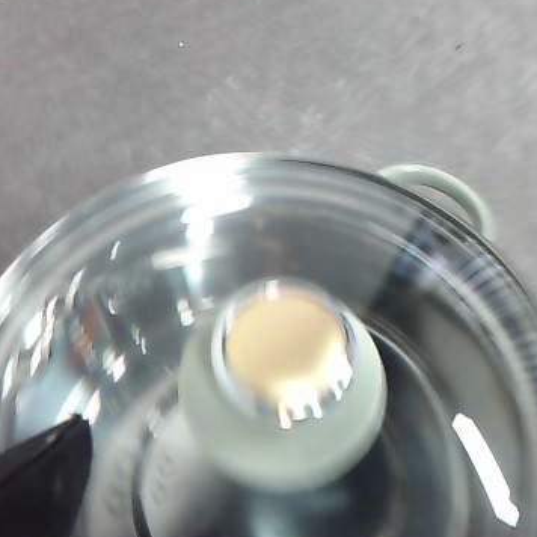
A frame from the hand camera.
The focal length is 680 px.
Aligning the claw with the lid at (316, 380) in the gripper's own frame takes 2 mm left and 29 mm down.
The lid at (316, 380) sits 82 mm from the gripper's fingertips.
